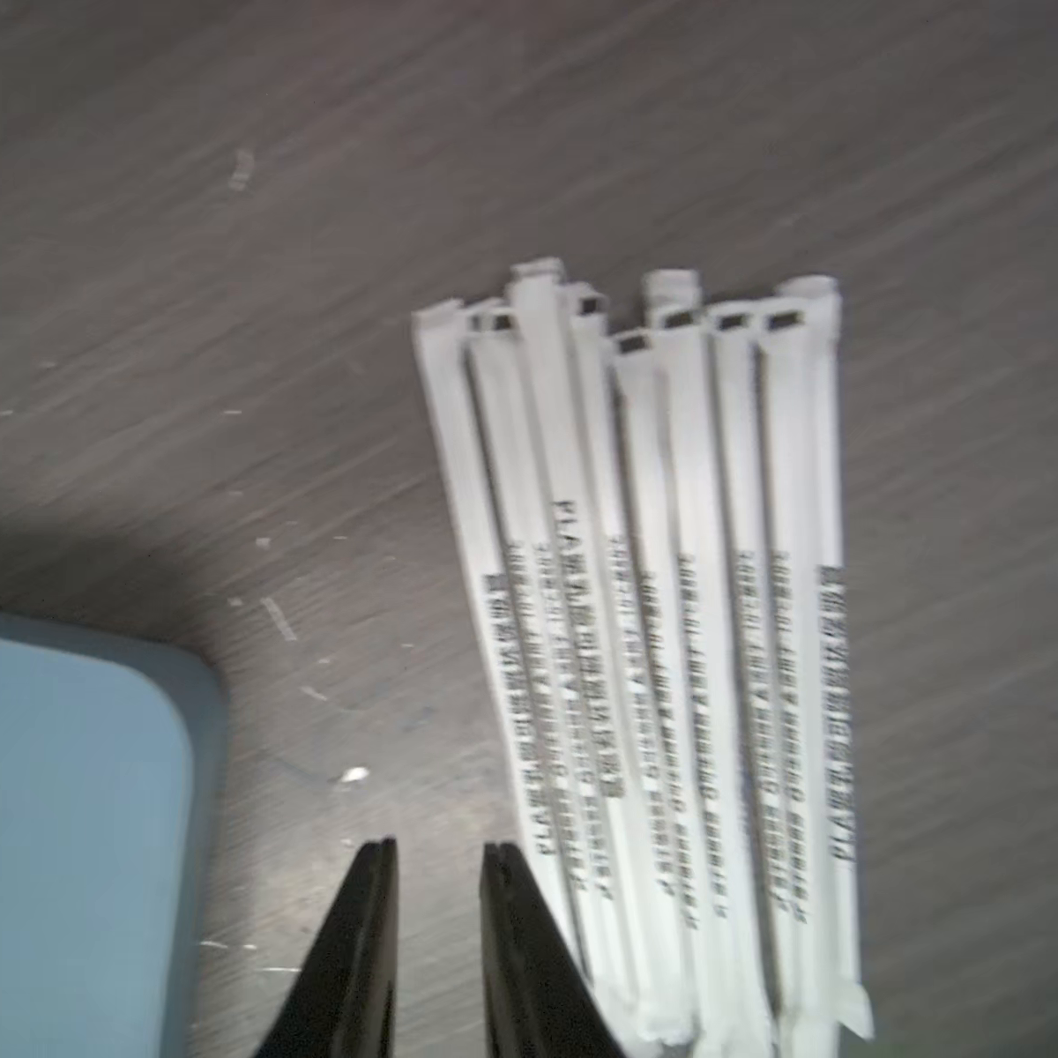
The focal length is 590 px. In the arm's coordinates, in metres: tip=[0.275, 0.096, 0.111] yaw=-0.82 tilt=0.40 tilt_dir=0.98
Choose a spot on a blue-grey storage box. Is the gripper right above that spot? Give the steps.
Blue-grey storage box: pixel (37, 740)
Going straight down, the gripper lands at: (491, 671)
Gap right in the picture ≈ -0.158 m
Gap up in the picture ≈ -0.027 m
Picture right, in the arm's axes = (cos(yaw), sin(yaw)) = (cos(-0.82), sin(-0.82)) = (0.682, -0.731)
Picture up, in the arm's axes = (-sin(yaw), cos(yaw)) = (0.731, 0.682)
Move = gap right * picture right + gap up * picture up = -0.158 * (0.682, -0.731) + (-0.027) * (0.731, 0.682) = (-0.127, 0.097) m
New position = tip + move = (0.275, 0.096) + (-0.127, 0.097) = (0.148, 0.193) m
Length of the move = sqrt((-0.127)^2 + 0.097^2) = 0.160 m
Lined up (within 0.02 m)? 0.160 >= 0.02, so no
